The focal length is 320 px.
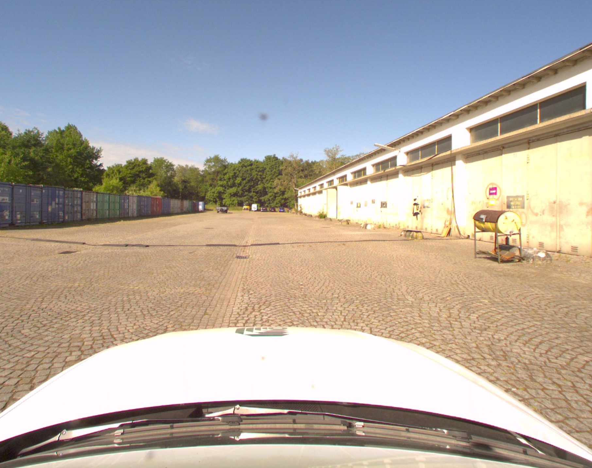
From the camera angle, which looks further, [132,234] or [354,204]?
[354,204]

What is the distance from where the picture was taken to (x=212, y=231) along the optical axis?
19.0 m

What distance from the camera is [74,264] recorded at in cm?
771

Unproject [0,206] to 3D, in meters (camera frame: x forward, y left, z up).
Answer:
(15.61, 16.36, 1.45)

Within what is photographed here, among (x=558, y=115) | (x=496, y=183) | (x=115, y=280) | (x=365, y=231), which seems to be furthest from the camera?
(x=365, y=231)

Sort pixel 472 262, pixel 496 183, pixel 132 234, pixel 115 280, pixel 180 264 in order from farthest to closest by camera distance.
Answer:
1. pixel 132 234
2. pixel 496 183
3. pixel 472 262
4. pixel 180 264
5. pixel 115 280

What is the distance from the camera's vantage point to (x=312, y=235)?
55.5 feet

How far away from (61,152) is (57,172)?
11013mm

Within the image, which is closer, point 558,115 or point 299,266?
point 299,266

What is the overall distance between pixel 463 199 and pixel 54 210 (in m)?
24.9

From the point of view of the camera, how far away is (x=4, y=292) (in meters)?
5.10

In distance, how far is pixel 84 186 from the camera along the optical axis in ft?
175

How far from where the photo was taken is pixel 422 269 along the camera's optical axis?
8.01m

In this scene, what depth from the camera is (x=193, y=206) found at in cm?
6997

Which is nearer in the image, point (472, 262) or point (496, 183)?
point (472, 262)

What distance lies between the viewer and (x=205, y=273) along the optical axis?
24.1ft

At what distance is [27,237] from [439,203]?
19.9 meters

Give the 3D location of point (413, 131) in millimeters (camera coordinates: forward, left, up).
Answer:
(18374, -6436, 5734)

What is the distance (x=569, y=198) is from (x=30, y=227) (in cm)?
2538

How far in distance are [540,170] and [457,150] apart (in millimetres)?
3894

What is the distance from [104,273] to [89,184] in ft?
191

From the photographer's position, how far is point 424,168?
18405 mm

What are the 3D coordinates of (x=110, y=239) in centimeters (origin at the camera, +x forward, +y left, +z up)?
(1419, 884, -28)
